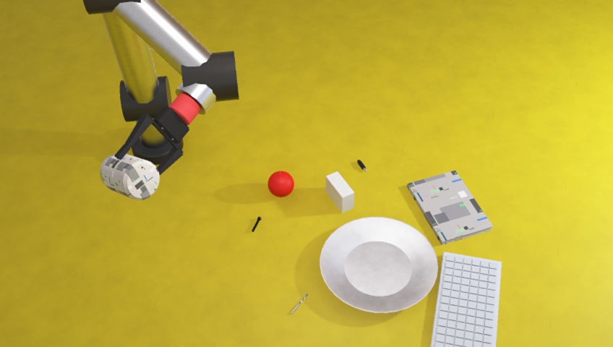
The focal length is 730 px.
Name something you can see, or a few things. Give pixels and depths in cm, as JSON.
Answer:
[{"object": "jar", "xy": [130, 176], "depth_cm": 140.5}, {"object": "book", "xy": [449, 207], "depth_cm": 175.3}]

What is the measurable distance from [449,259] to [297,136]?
546 millimetres

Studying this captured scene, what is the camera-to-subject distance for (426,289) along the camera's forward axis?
5.205 ft

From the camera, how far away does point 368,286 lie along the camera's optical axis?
1.616 meters

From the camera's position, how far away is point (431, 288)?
158.4cm

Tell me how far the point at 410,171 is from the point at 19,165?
1.005 metres

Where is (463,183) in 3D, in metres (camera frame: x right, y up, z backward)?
(0.387, -0.026, -1.804)

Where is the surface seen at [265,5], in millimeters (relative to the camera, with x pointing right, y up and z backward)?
(-132, 542, -2364)

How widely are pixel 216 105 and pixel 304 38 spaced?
389mm

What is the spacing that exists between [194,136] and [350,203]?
0.481 m

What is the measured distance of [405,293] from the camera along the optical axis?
1.595 meters

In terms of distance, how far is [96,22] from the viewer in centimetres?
231.9

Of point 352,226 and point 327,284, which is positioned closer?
point 327,284

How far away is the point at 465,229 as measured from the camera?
1708 mm

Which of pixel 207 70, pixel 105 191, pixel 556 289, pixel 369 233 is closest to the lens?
pixel 207 70

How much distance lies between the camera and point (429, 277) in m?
1.610

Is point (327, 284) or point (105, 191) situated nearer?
point (327, 284)

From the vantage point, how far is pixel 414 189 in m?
1.795
